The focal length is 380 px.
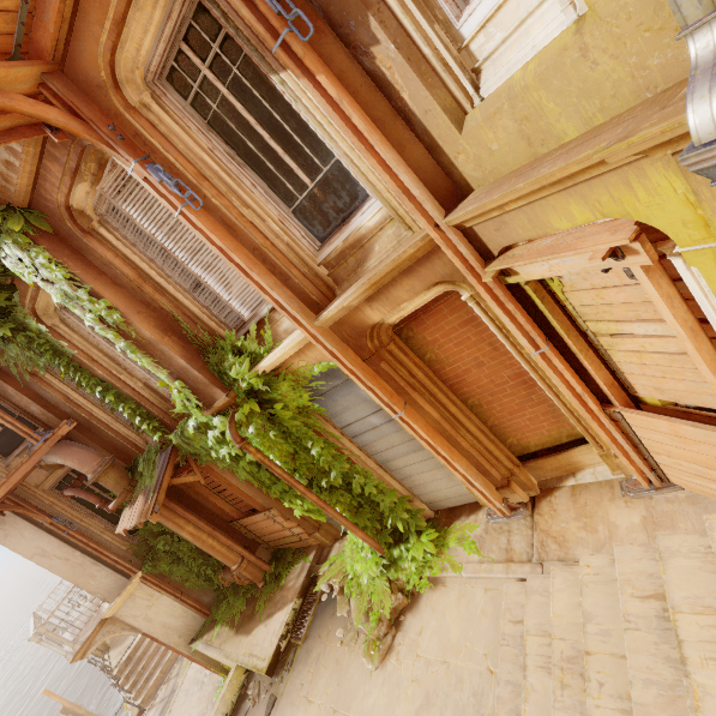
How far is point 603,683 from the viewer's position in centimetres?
367

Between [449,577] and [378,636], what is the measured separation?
1.59m

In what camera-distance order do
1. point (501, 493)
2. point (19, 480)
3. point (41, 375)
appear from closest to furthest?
point (501, 493) → point (41, 375) → point (19, 480)

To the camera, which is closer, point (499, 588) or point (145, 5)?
point (145, 5)

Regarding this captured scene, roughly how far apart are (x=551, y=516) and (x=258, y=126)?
22.2ft

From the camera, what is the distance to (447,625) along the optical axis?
20.0 ft

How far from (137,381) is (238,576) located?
20.2 ft

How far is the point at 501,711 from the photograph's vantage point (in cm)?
471

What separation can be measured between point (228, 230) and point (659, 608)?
6.04m

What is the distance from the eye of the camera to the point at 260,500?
30.6 feet

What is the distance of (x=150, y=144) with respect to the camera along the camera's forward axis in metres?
4.38

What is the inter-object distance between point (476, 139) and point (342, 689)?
8.38 m

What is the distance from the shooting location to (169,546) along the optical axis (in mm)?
10817

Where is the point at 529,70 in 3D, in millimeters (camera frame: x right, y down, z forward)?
(1126, -1889, 2460)

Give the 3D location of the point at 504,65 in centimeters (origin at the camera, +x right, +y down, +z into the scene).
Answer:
(105, -209, 268)

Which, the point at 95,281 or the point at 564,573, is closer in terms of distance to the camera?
the point at 564,573

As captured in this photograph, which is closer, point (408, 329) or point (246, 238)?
point (246, 238)

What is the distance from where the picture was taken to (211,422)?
729cm

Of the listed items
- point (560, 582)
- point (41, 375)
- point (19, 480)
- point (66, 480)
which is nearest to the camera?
point (560, 582)

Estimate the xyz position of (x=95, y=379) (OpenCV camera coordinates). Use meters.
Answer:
(-5.38, 0.43, 7.93)

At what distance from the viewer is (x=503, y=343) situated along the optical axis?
519 centimetres

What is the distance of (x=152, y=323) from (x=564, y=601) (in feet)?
22.4

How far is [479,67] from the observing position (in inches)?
114
